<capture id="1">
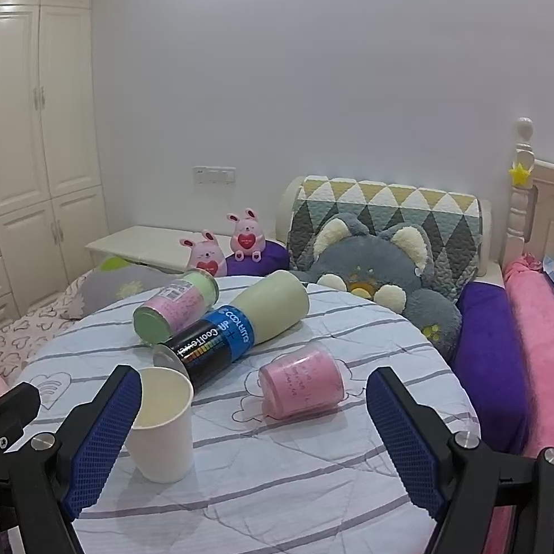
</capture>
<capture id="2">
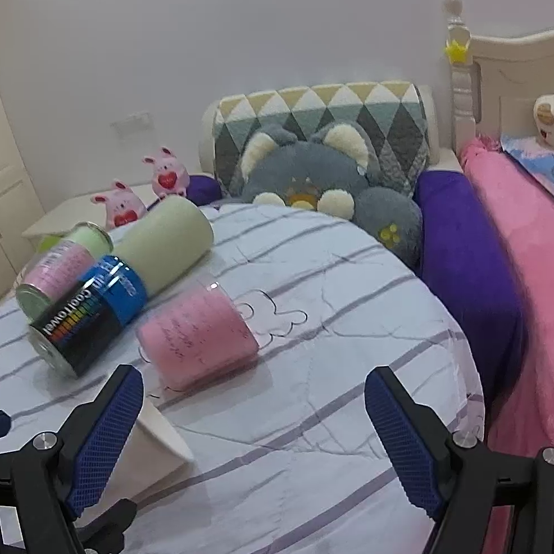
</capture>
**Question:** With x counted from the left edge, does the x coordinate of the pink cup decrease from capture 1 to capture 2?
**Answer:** yes

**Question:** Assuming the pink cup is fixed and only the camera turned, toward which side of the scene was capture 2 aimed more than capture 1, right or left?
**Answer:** right

